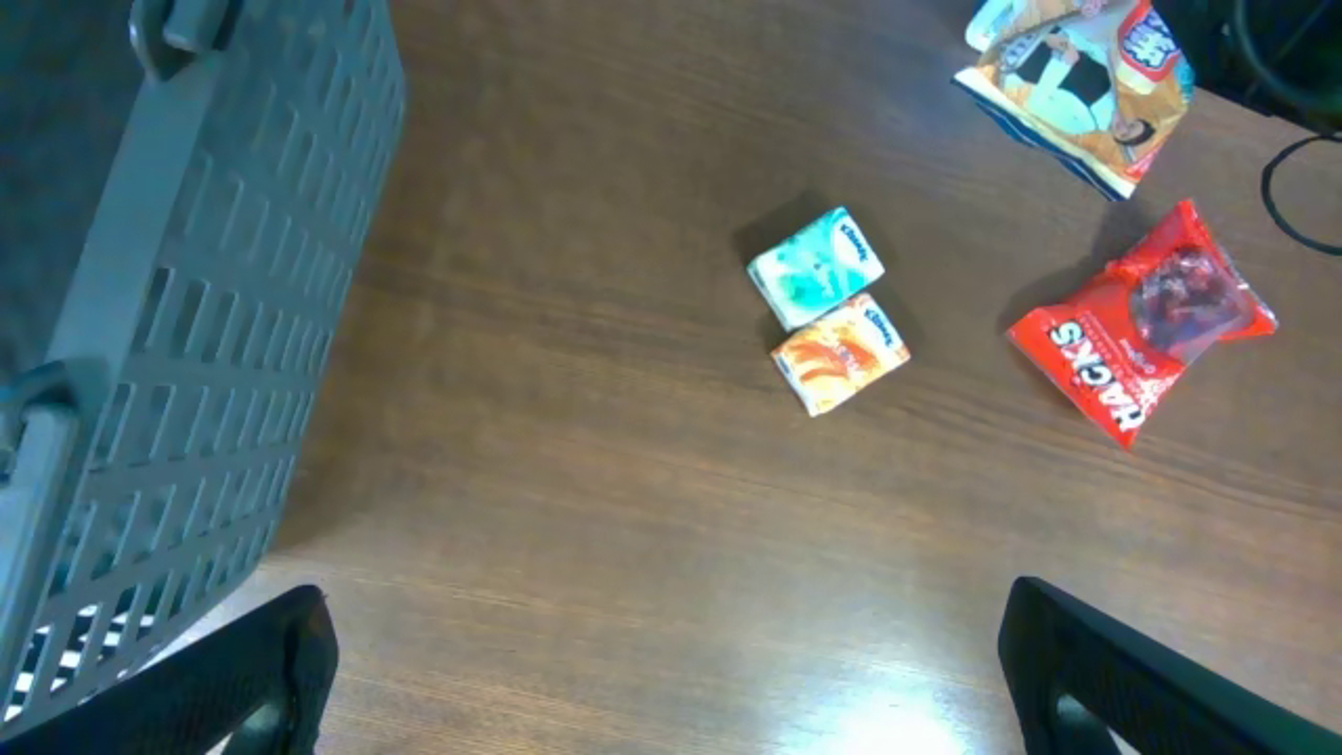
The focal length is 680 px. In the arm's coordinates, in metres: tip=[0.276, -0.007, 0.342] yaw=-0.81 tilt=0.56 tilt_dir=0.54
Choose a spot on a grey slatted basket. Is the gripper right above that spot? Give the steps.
Grey slatted basket: pixel (179, 263)
Spot straight below the gripper: (597, 477)
Offset right in the picture ≈ -0.142 m
Offset up in the picture ≈ 0.080 m
Picture right, in the arm's axes = (cos(yaw), sin(yaw)) = (cos(-0.81), sin(-0.81)) = (0.689, -0.724)
Picture up, in the arm's axes = (-sin(yaw), cos(yaw)) = (0.724, 0.689)
Move = offset right · picture right + offset up · picture up = -0.142 · (0.689, -0.724) + 0.080 · (0.724, 0.689) = (-0.040, 0.158) m
Target = tip + move = (0.276, -0.007) + (-0.040, 0.158) = (0.236, 0.151) m
Distance to move = √((-0.040)² + 0.158²) = 0.163 m
Lined up (within 0.02 m)? 0.163 ≥ 0.02, so no
